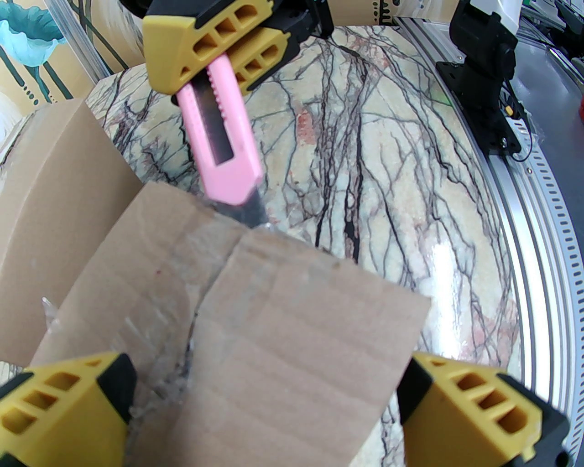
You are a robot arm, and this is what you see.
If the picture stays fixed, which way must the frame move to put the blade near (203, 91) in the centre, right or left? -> left
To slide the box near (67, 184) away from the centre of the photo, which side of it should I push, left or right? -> right
